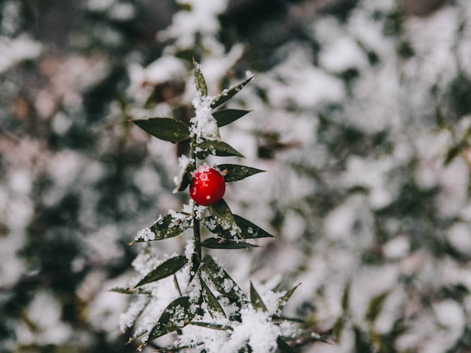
* **the green leaf at column 233, row 233 end-to-end length:** 21 mm.
* **the green leaf at column 233, row 233 width estimate:** 7 mm.
* **the snow-covered leaf at column 164, row 129 measured length:** 17 mm.
* **sensor-to-snow-covered leaf at column 164, row 129 distance:** 142 mm.
* **breadth of the red fruit at column 206, row 185:** 11 mm.
